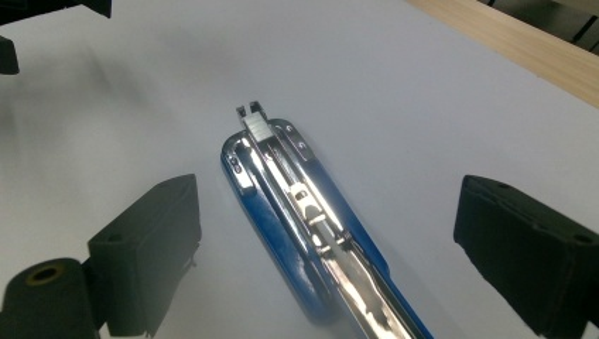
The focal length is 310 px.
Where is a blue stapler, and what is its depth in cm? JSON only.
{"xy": [329, 259], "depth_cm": 14.3}
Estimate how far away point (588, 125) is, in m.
0.22
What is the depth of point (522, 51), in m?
0.30
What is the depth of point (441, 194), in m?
0.19
